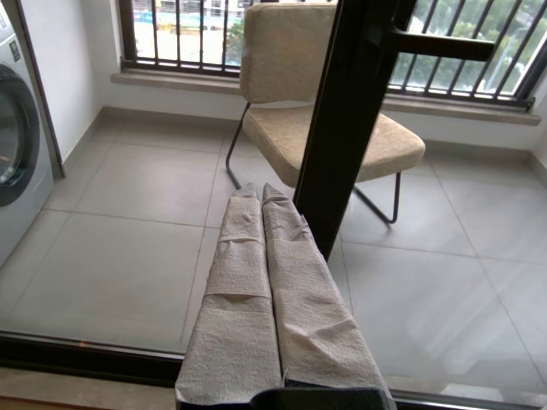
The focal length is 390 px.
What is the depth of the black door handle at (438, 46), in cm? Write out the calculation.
Real size ≈ 13.1 cm
Endpoints: (368, 34), (491, 55)
Size in the image = √((491 - 368)² + (55 - 34)²) = 125 px
Distance = focal length · real size / size in the image = 390 · 13.1 / 125 = 40.9 cm
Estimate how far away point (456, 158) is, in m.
2.14
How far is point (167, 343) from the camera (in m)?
1.31
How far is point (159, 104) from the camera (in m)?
2.24
